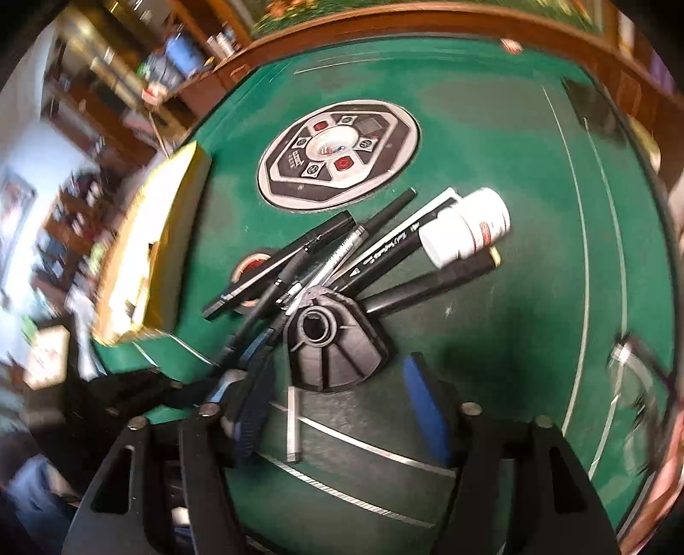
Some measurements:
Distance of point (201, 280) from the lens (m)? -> 0.258 m
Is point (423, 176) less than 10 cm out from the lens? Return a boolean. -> false
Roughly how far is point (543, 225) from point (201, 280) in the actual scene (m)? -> 0.331 m
